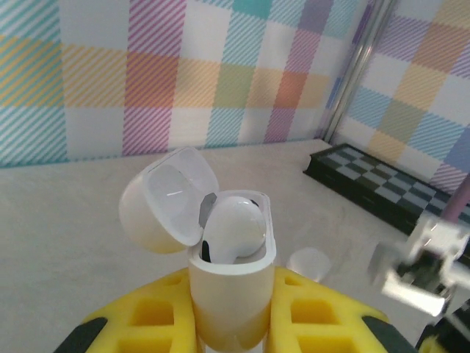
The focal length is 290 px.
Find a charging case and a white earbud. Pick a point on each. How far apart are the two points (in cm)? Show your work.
Charging case: at (164, 204), depth ≈ 6.5 cm
White earbud: at (233, 234), depth ≈ 6.6 cm
Offset in the image plane ≈ 1.7 cm
Depth offset = 6.6 − 6.5 = 0.1 cm
Distance = √(offset in the image plane² + depth offset²) = √(1.7² + 0.1²) = 1.7 cm
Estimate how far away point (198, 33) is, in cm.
48.1
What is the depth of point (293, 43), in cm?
61.8
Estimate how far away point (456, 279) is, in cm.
15.3
